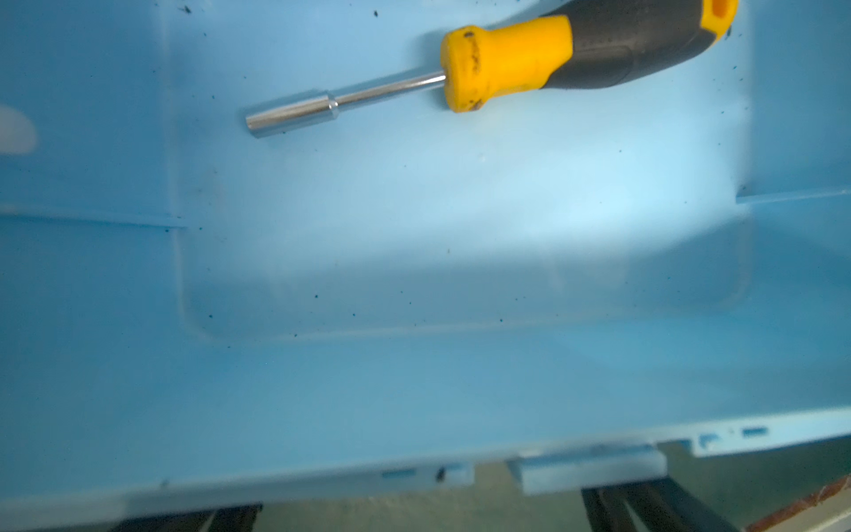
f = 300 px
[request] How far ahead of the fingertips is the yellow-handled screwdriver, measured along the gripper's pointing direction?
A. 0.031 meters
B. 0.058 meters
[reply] B
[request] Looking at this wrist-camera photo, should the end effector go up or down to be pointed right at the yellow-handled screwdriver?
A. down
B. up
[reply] B
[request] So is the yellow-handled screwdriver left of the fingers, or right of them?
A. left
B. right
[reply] B
